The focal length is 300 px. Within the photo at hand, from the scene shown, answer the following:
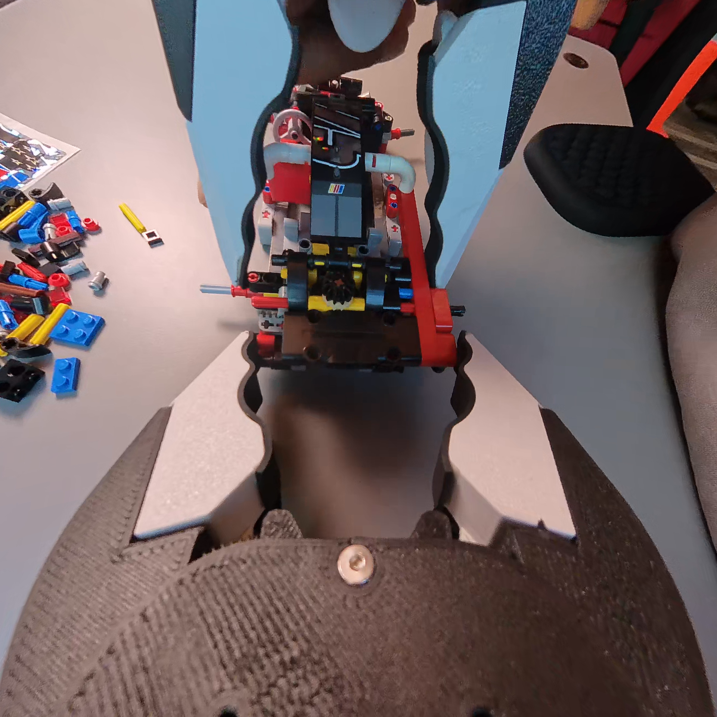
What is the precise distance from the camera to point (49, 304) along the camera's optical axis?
15.1 centimetres

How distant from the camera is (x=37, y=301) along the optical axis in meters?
0.143

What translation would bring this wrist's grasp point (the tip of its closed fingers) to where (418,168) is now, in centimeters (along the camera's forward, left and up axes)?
(9.7, -5.0, 14.3)

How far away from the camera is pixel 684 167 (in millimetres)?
285

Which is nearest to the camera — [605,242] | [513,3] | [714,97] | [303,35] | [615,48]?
[513,3]

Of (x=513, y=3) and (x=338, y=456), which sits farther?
(x=338, y=456)

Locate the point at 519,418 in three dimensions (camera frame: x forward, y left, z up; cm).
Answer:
(8.5, -4.5, -1.7)

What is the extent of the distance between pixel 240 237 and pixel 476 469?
115 millimetres

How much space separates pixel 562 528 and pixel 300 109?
0.670ft

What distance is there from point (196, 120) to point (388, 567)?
0.129m

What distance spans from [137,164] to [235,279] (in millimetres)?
144

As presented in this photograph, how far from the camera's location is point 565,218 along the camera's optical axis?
25.4 cm

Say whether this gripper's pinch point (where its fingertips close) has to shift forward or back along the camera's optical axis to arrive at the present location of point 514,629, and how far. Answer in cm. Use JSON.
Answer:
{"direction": "back", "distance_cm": 10.9}

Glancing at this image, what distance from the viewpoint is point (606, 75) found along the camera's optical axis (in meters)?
0.387

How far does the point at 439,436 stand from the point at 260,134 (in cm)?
15.1

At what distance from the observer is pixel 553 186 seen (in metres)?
0.254

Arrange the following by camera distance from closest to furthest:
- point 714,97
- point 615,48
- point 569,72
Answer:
point 569,72 → point 615,48 → point 714,97

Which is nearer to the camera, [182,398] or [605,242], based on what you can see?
[182,398]

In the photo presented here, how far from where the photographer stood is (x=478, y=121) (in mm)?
98

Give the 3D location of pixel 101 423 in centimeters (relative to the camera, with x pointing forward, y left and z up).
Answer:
(13.6, 11.6, -2.9)

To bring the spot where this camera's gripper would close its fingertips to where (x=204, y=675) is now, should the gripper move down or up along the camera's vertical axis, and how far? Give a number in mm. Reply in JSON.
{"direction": "down", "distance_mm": 56}

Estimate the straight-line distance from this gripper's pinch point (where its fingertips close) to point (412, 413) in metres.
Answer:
0.054

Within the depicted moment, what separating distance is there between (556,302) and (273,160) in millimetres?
202

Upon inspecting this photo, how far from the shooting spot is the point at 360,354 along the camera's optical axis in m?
0.121

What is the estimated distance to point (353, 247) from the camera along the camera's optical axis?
14.3cm

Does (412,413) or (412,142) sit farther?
(412,142)

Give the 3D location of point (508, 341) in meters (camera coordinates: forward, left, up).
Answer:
(0.193, -0.096, 0.011)
